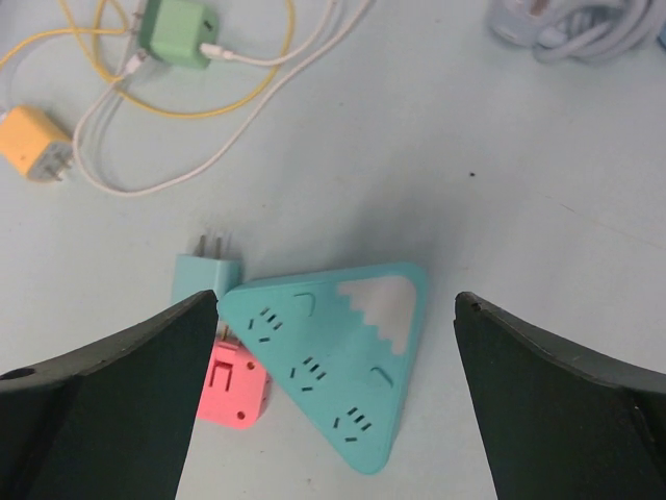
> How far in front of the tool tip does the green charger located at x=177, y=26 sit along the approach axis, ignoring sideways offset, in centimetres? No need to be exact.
about 22 cm
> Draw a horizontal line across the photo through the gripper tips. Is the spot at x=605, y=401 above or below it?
below
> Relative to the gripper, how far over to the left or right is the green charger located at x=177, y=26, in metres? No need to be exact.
0.11 m left
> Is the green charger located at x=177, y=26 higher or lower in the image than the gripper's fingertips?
higher
